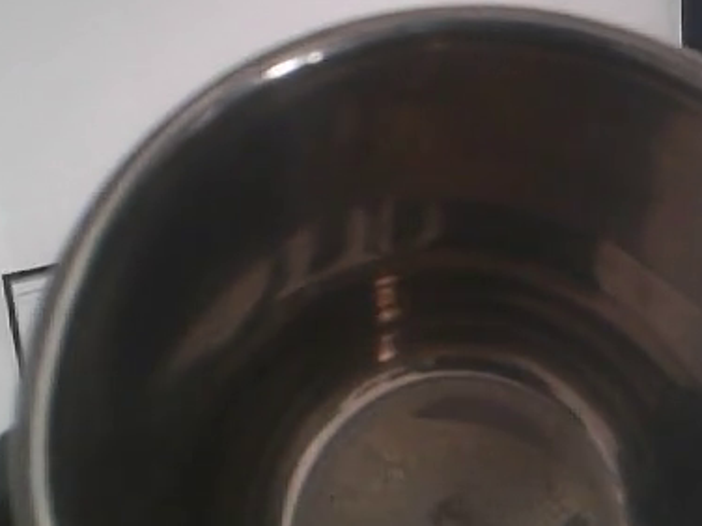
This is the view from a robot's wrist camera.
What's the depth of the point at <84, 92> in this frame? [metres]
0.772 metres
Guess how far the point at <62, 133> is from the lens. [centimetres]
77.3 centimetres
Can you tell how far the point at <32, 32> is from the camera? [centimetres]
74.6 centimetres
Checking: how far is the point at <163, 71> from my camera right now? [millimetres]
789 millimetres
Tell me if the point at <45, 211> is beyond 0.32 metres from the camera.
Yes
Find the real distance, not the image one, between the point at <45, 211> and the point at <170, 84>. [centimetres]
14.4 centimetres
